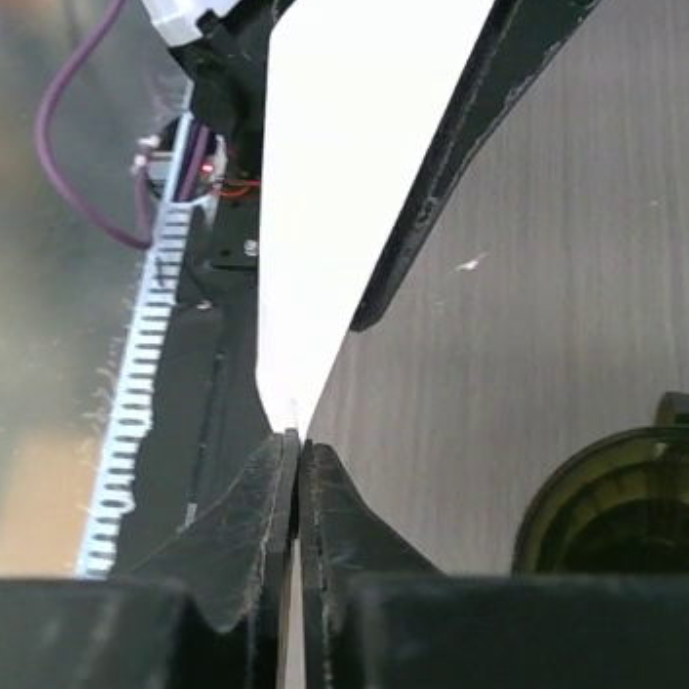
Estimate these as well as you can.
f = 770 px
**Question:** sideways offset the paper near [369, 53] vs gripper
Give it in inches.
**Answer:** right 0.5 in

**Question:** I want to know how far the paper is from the camera. Give it in inches.
**Answer:** roughly 5.6 in

